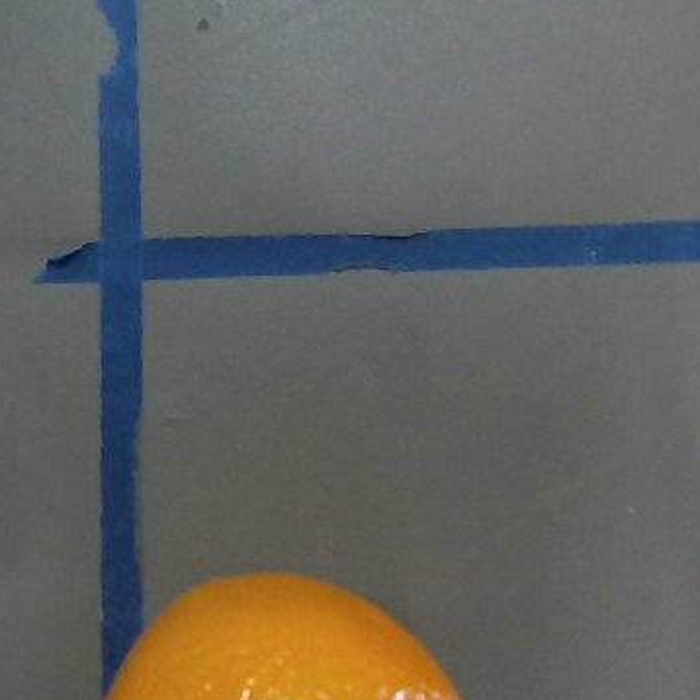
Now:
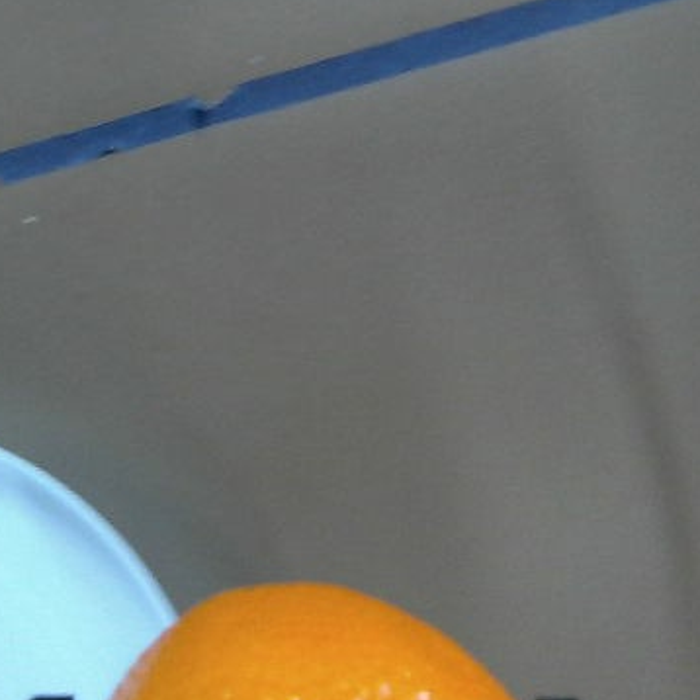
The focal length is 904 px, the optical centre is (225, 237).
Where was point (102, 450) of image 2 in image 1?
out of view
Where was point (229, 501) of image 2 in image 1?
out of view
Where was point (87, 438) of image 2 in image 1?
out of view
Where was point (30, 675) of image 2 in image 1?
out of view
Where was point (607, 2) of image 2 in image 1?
out of view
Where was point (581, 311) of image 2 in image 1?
out of view
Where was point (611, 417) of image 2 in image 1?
out of view
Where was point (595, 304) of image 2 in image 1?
out of view
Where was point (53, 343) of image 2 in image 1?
out of view
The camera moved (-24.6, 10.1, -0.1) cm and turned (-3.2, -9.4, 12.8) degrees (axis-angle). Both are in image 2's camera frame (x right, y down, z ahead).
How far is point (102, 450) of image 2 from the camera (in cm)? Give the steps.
Match in image 1: out of view, so can't triangulate
Depth by eye ≈ 25.7 cm
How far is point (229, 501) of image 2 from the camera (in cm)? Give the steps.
Match in image 1: out of view, so can't triangulate
Depth by eye ≈ 25.1 cm
